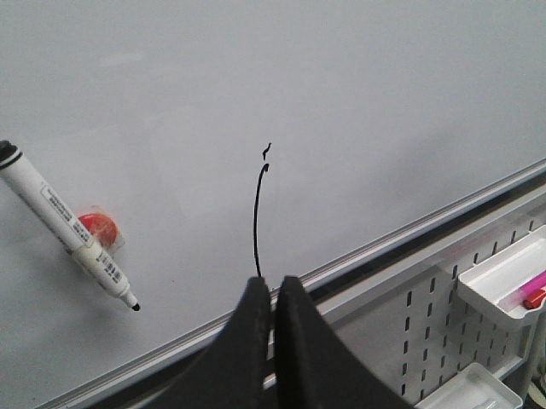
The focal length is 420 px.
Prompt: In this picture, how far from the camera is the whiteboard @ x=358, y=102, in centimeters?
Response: 34.2 centimeters

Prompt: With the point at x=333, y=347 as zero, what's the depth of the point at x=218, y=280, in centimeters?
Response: 25.5 centimeters

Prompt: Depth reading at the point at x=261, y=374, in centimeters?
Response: 7.0 centimeters

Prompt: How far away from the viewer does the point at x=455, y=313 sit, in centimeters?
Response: 57.9 centimeters

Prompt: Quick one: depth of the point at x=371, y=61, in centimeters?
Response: 33.4 centimeters

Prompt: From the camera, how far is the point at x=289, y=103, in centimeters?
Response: 30.8 centimeters

